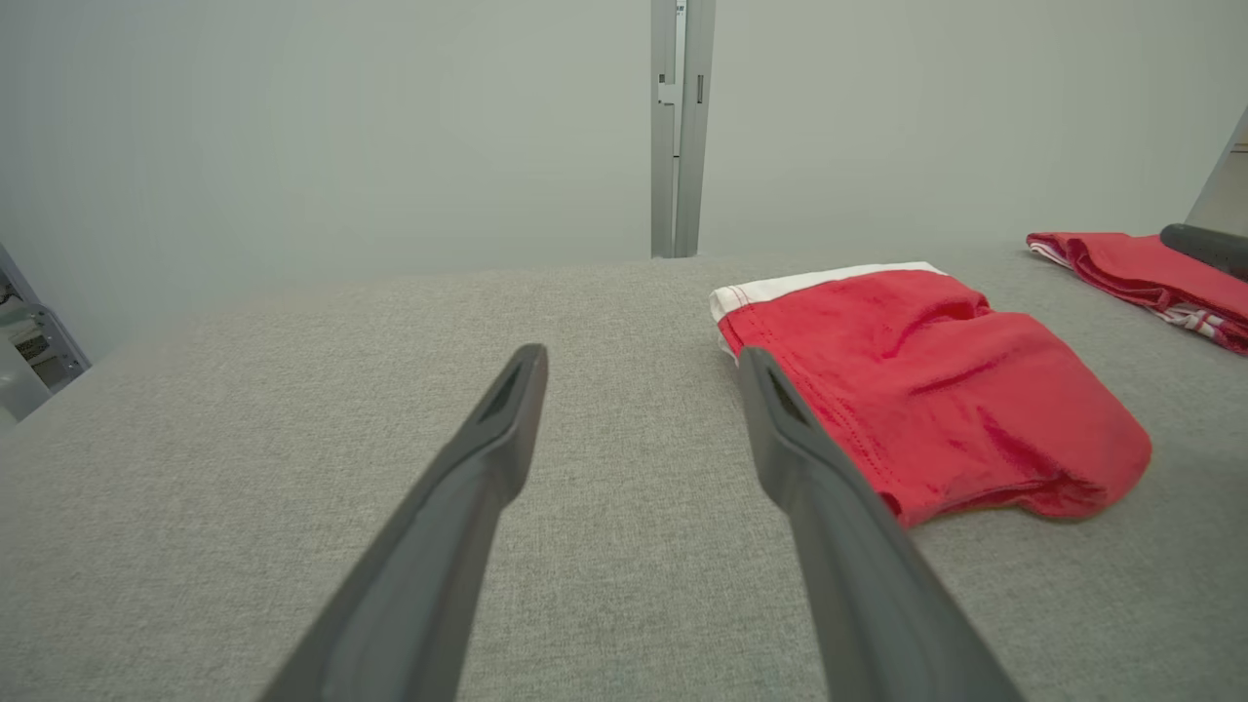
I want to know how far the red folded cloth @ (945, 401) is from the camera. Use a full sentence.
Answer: From the lens, the red folded cloth @ (945, 401) is about 0.215 m away.
